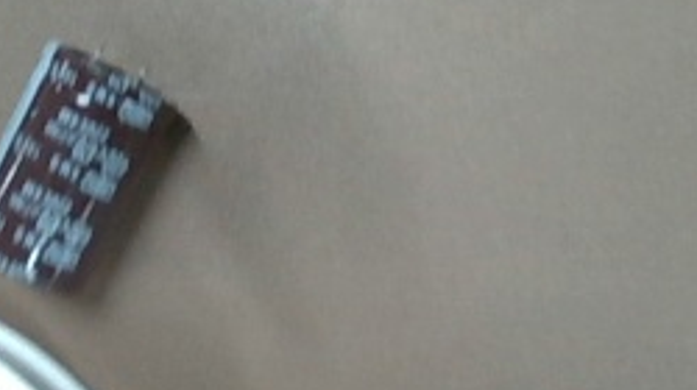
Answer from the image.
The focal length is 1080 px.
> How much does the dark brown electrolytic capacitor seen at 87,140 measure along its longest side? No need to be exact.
5 cm
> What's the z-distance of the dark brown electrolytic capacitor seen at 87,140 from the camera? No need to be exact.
21 cm
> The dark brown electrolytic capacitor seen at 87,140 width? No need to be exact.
3 cm
